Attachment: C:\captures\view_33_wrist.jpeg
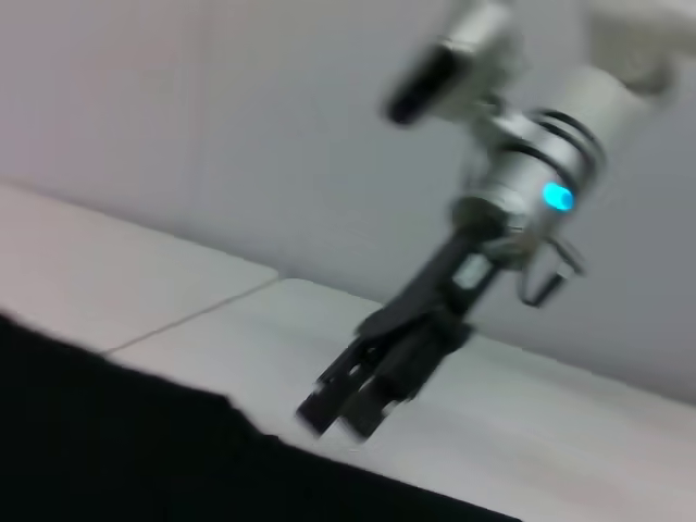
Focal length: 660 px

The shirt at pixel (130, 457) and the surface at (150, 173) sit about 59.8 cm from each other.
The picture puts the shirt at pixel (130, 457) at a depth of 42.4 cm.
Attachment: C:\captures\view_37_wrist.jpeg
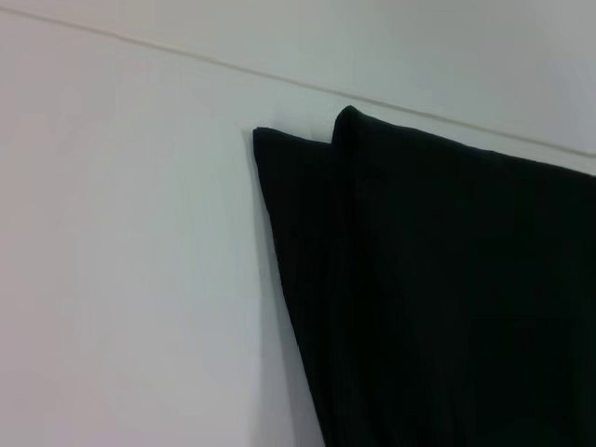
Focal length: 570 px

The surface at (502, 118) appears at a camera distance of 42.9 cm.
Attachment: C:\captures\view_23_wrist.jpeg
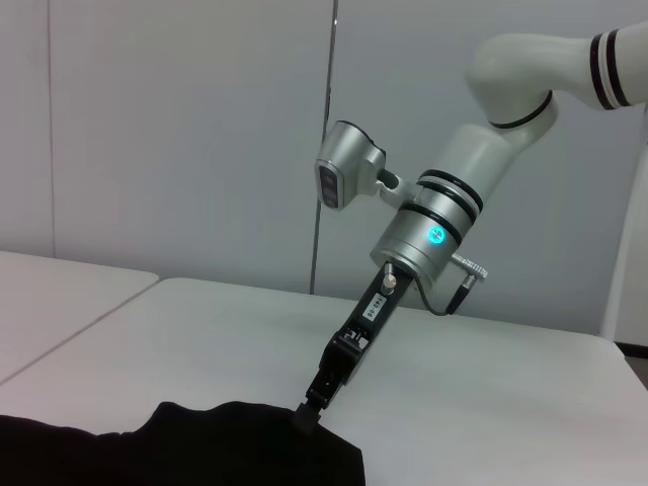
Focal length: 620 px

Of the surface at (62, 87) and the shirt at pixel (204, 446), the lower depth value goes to the shirt at pixel (204, 446).
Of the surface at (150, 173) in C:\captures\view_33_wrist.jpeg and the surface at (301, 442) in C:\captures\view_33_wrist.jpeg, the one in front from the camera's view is the surface at (301, 442) in C:\captures\view_33_wrist.jpeg.
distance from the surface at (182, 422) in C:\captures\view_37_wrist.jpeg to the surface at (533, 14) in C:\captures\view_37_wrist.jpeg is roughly 56.3 cm
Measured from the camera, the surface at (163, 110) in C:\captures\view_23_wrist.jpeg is 79.8 cm away.
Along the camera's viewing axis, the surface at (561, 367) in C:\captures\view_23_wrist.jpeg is 65.3 cm out.
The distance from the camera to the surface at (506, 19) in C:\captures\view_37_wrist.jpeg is 55.0 cm.
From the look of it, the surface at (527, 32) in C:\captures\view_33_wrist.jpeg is 75.2 cm from the camera.
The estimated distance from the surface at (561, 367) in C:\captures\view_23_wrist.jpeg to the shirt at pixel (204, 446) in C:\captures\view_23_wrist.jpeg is 39.4 cm.
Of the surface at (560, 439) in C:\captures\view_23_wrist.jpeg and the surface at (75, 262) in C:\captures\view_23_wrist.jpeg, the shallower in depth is the surface at (560, 439) in C:\captures\view_23_wrist.jpeg.
